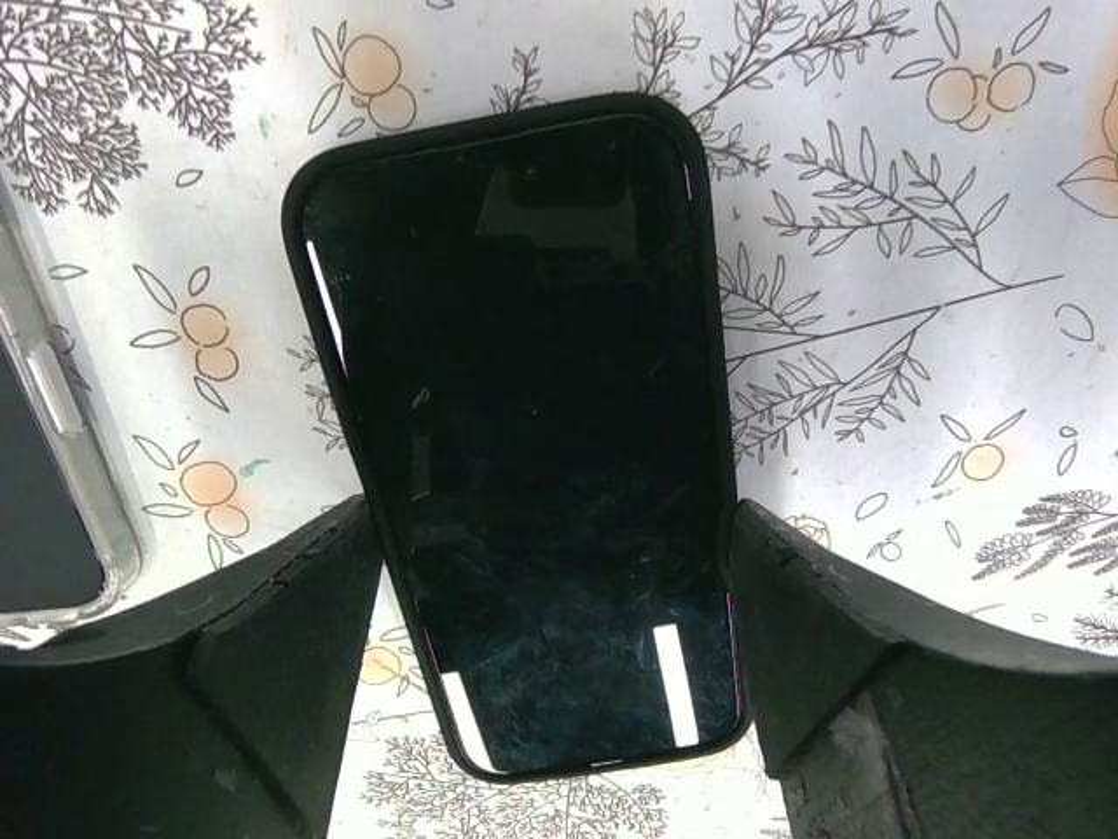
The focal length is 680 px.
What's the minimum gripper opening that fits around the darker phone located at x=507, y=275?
3.0 in
